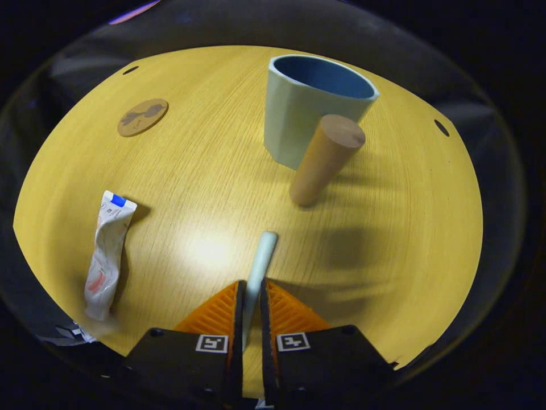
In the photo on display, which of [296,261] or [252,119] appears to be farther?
[252,119]

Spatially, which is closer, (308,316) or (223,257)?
(308,316)

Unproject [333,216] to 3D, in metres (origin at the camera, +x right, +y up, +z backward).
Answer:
(0.055, -0.012, -0.159)

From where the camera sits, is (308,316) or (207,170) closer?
(308,316)

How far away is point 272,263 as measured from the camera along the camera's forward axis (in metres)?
0.142

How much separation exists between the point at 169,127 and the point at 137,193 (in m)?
0.097

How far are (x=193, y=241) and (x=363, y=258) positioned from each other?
0.510 ft

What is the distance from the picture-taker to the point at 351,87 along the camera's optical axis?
110 millimetres

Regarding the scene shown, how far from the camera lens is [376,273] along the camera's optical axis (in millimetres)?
147

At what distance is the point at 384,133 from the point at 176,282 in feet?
1.041

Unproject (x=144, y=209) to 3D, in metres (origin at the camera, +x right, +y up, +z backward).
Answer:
(-0.122, -0.005, -0.142)

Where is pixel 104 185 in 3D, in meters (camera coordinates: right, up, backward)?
(-0.195, 0.029, -0.143)

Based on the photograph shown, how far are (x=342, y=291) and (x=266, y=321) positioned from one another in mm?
88

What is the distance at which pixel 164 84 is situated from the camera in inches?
8.07

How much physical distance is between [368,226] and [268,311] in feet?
0.417

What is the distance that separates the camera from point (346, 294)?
139mm

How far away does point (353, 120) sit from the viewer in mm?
100

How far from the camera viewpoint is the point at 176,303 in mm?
121

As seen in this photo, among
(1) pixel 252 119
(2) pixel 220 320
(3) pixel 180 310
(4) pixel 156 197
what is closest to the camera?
(2) pixel 220 320

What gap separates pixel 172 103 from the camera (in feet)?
0.617

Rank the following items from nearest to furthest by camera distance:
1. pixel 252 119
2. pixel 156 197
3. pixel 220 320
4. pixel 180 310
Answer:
pixel 220 320
pixel 180 310
pixel 156 197
pixel 252 119

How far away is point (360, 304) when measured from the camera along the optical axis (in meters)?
0.136

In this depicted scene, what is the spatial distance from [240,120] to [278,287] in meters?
0.193
